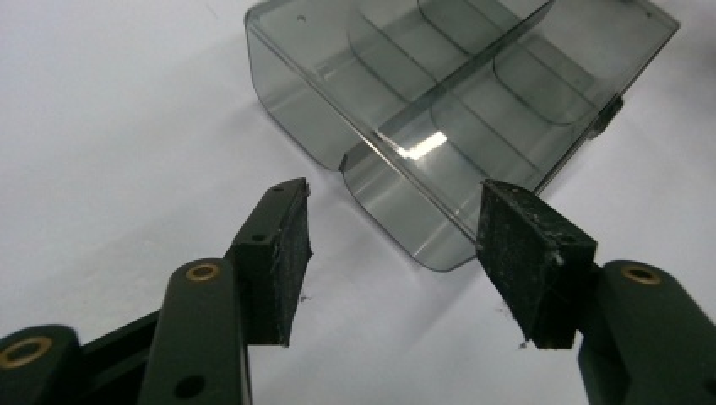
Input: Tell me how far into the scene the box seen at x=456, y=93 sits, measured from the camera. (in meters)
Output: About 0.200 meters
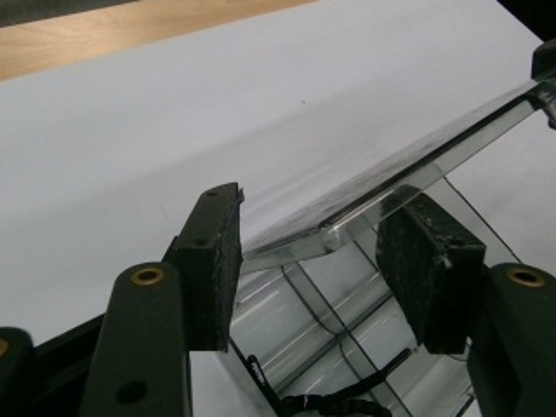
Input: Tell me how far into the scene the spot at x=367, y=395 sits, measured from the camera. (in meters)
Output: About 0.218 meters
